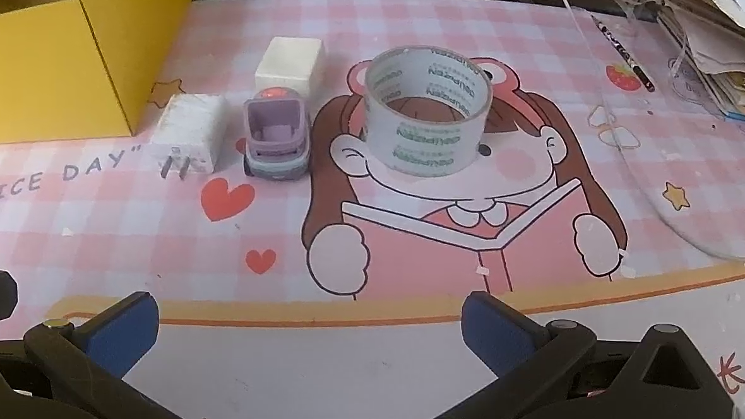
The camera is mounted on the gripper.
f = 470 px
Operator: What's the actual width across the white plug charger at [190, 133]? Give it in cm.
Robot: ~4.8 cm.
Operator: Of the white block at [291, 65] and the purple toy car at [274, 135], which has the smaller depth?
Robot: The purple toy car.
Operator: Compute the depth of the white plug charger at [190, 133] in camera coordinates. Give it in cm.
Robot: ~28.9 cm.
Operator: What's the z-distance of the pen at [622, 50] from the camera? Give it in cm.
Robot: ~37.3 cm.
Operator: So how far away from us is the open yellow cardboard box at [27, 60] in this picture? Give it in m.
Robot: ~0.268 m.
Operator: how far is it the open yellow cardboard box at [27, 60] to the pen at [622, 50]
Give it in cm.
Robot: ~50.9 cm.
